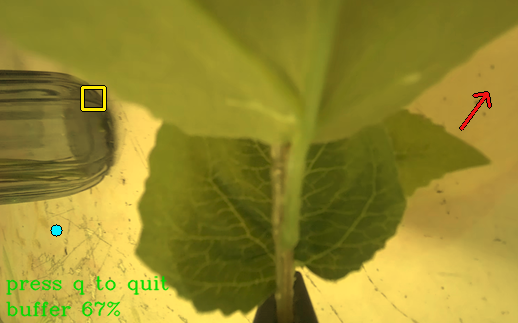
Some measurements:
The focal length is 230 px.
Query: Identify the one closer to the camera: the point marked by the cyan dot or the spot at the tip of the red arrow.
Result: spot at the tip of the red arrow
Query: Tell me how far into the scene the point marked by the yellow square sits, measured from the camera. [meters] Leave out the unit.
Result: 0.217
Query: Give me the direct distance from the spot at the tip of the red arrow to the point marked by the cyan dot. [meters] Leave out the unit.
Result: 0.445
